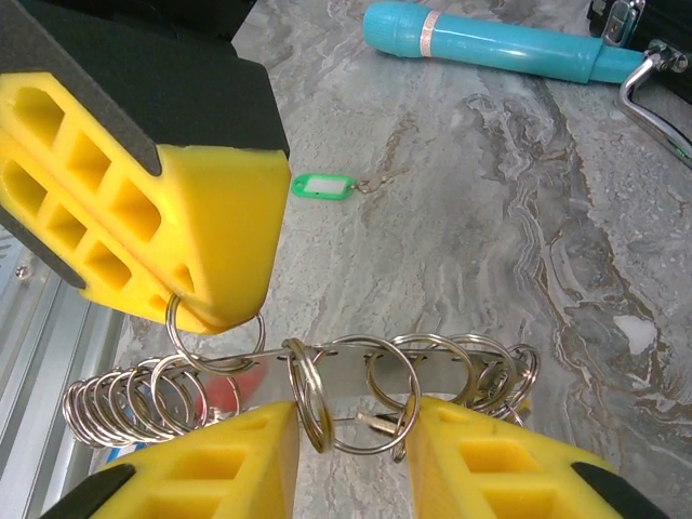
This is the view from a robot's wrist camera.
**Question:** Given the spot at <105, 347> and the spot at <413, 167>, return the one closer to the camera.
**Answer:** The spot at <105, 347>

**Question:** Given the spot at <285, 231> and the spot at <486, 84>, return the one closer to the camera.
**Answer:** The spot at <285, 231>

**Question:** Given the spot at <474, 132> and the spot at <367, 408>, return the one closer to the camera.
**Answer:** The spot at <367, 408>

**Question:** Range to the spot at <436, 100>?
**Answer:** Approx. 35.6 centimetres

